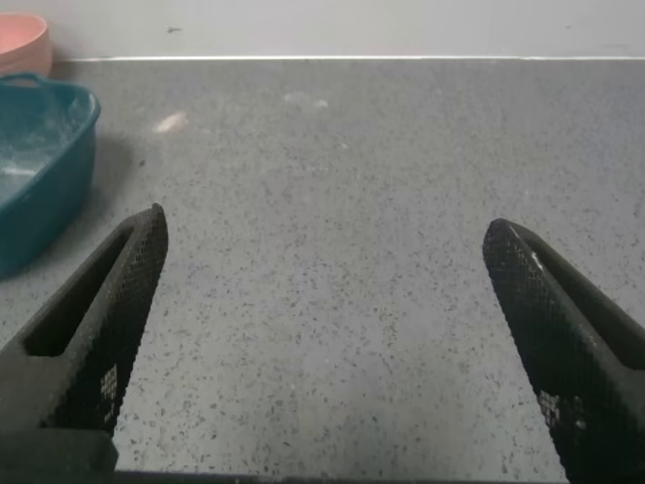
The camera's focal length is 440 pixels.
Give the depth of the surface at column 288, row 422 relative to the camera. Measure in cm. 25.0
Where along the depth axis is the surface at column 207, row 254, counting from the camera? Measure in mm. 342
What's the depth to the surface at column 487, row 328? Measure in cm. 30.3
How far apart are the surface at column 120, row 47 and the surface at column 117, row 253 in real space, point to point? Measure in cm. 61.6
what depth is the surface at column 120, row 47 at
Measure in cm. 59.2
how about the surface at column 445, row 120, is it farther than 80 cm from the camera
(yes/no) No
